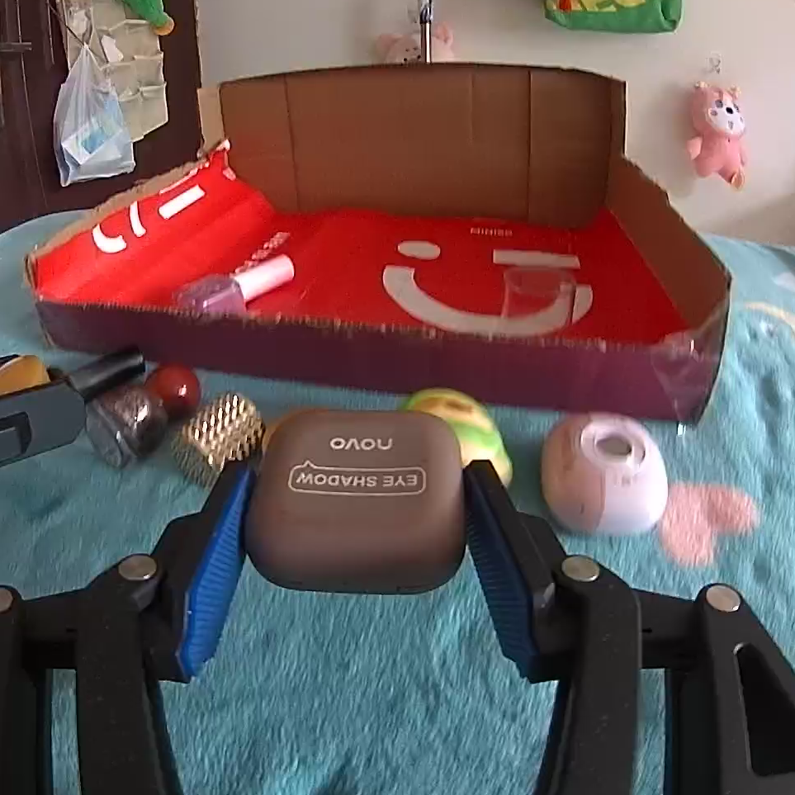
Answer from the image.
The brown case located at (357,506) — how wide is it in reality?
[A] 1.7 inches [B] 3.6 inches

A

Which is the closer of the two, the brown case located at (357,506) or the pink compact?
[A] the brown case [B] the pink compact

A

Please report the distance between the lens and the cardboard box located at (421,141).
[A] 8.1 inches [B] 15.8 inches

B

